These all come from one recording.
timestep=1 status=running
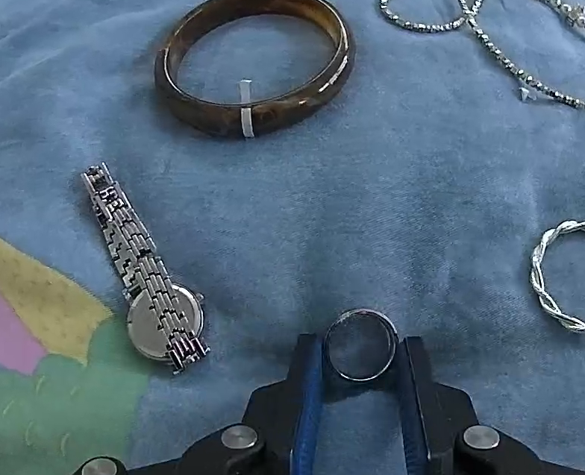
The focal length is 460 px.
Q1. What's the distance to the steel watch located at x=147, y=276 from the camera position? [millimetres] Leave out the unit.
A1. 127

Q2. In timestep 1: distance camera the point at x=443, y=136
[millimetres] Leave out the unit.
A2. 142

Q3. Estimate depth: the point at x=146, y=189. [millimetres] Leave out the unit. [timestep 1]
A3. 141

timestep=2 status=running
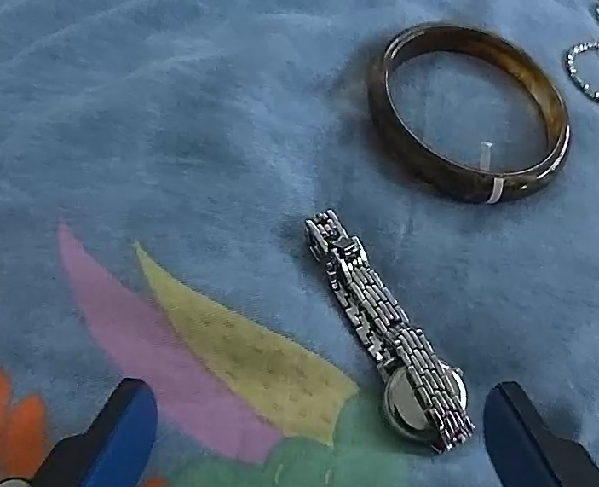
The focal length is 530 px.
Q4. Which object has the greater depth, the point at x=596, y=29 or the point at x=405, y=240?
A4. point at x=596, y=29

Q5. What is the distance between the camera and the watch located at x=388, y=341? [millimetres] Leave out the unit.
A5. 136

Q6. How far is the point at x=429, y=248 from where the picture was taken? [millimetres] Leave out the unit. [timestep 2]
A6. 150

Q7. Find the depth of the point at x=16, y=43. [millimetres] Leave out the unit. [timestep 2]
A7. 174

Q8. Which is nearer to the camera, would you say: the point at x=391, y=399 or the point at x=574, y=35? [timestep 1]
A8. point at x=391, y=399

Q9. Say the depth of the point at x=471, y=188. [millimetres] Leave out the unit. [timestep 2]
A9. 155

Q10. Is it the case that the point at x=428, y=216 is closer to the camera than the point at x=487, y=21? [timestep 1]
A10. yes

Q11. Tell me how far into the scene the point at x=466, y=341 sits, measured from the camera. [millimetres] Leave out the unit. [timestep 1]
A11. 113

